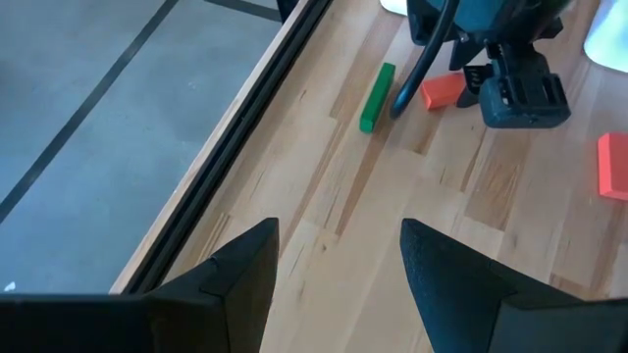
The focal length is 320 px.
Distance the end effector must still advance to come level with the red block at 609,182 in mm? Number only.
171
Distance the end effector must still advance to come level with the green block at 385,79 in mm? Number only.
260
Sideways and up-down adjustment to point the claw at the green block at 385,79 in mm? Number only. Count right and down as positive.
+63, -39
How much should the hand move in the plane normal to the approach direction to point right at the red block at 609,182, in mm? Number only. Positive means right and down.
+255, +45
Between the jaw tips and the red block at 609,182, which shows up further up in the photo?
the red block at 609,182
